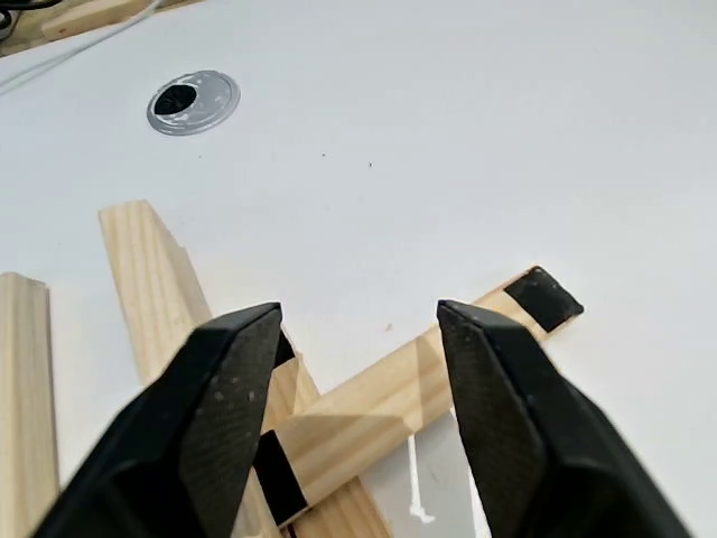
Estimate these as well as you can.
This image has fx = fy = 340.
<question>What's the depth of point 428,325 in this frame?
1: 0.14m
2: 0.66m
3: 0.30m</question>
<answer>1: 0.14m</answer>
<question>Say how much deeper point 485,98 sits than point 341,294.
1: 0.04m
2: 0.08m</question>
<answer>1: 0.04m</answer>
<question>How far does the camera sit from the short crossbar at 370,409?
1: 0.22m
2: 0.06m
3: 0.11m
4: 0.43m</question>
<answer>3: 0.11m</answer>
